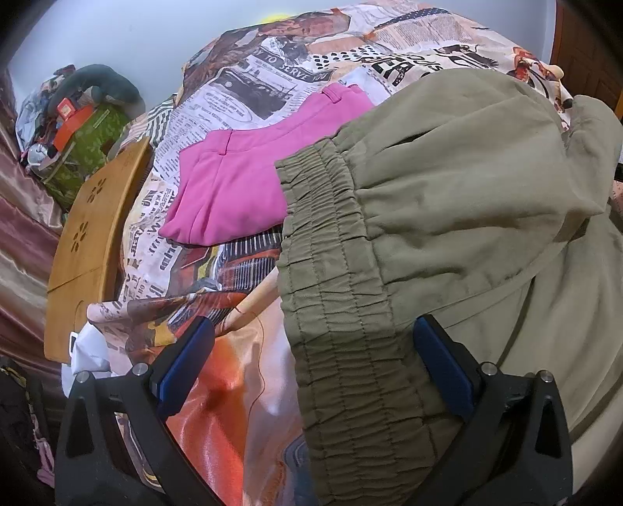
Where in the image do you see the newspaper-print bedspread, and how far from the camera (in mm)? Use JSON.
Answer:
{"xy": [273, 78], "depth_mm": 344}

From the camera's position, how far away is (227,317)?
166 millimetres

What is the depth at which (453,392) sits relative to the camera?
0.064 meters

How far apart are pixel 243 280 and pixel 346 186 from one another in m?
0.117

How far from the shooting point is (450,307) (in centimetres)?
10.3

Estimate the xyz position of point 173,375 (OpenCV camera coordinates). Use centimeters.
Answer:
(-4.9, 4.4, 6.5)

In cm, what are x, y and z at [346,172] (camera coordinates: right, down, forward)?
(2.1, -4.7, 13.8)

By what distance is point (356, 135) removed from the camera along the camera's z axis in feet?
0.497

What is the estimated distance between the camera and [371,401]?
0.085 metres

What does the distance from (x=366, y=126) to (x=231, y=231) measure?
0.144m

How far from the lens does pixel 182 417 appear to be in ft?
0.406

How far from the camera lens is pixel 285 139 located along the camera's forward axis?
9.50 inches

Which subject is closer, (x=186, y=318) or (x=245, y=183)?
(x=186, y=318)

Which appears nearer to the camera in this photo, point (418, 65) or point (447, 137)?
point (447, 137)

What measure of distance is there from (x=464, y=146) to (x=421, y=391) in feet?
0.427

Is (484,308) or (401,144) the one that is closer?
(484,308)

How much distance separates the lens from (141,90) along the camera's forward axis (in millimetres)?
880

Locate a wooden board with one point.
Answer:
[90,241]

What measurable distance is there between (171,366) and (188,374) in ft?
0.037
